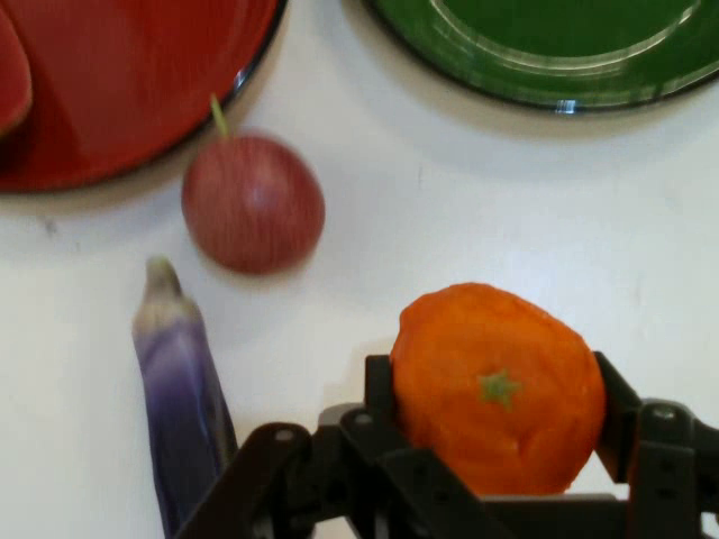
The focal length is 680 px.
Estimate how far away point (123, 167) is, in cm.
30.8
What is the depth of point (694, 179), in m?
0.322
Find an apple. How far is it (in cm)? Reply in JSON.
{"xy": [254, 201], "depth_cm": 28.4}
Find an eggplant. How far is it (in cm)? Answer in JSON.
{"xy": [181, 392], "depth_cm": 28.5}
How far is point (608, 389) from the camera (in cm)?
15.9
